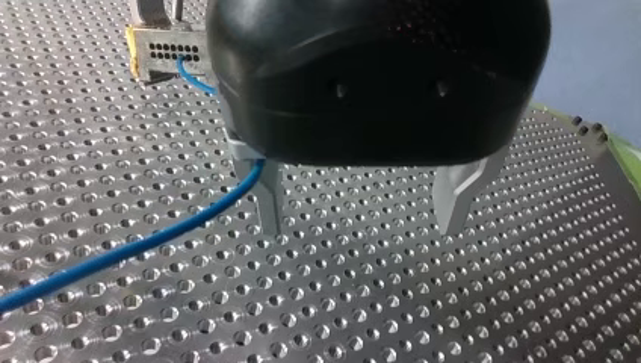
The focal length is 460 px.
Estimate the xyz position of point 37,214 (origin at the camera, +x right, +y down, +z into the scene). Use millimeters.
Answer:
(-164, 13, 264)

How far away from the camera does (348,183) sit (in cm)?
37.6

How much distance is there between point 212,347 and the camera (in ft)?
0.763

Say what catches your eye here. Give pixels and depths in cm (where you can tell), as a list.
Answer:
- connector (167,50): 22.1 cm
- blue cable (151,242)

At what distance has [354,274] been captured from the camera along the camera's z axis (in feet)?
0.985

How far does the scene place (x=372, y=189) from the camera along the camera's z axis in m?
0.379

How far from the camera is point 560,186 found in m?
0.485

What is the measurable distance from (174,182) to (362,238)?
13.8 cm

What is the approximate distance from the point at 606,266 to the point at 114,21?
0.526 metres

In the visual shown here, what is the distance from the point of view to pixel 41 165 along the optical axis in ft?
0.966

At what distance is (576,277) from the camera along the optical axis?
367 millimetres

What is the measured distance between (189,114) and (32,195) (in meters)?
0.150

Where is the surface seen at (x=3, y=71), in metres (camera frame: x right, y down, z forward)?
(-0.251, -0.094, 0.360)

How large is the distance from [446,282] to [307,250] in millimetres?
99

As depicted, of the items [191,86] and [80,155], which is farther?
[191,86]

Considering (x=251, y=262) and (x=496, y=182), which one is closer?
(x=251, y=262)

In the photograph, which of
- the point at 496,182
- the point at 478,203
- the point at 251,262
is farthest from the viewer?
the point at 496,182

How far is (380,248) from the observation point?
1.071ft
